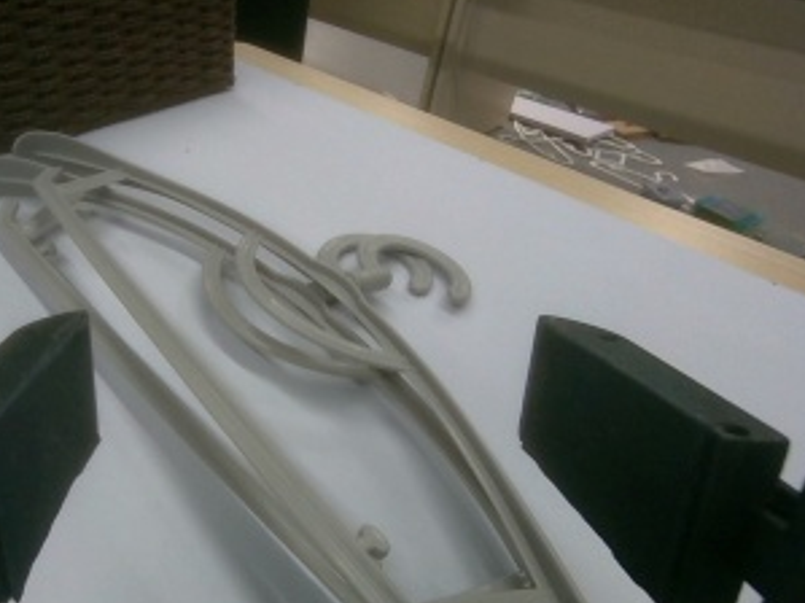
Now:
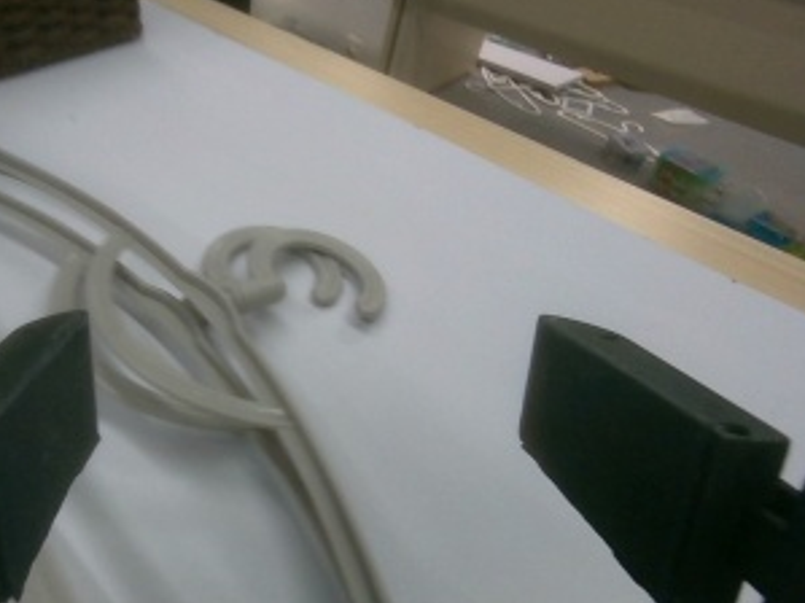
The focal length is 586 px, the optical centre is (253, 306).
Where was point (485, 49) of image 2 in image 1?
[517, 104]
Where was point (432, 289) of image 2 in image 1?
[508, 284]
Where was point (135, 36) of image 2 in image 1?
[229, 86]
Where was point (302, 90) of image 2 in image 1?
[377, 129]
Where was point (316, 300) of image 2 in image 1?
[412, 290]
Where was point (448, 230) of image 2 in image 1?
[517, 240]
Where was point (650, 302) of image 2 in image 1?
[699, 298]
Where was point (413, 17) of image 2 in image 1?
[448, 75]
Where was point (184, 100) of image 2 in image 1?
[278, 137]
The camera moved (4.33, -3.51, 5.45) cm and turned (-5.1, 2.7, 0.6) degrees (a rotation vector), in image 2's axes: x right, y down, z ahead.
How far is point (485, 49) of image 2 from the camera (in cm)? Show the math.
In image 1: (517, 104)
Lens distortion: small
Corrected for the turn = (517, 104) rotated by (5.1, -2.7, -0.6) degrees = (491, 46)
Shift in x = 491 − 485 = 6 px, too small to triangulate
Depth ≈ 218.5 cm
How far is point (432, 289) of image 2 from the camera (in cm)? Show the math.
In image 1: (508, 284)
Lens distortion: small
Corrected for the turn = (508, 284) rotated by (5.1, -2.7, -0.6) degrees = (477, 230)
Shift in y = 230 − 289 = -59 px
Pixels from centre = 230 − 306 = -76 px
Depth = (focal length × move down − pixels from centre × move ahead) / shift = (586 × (-3.51) − (-76) × 5.45) / (-59) = (-2056.86 − (-414.2)) / (-59) = -1642.66 / (-59) = 27.8 cm
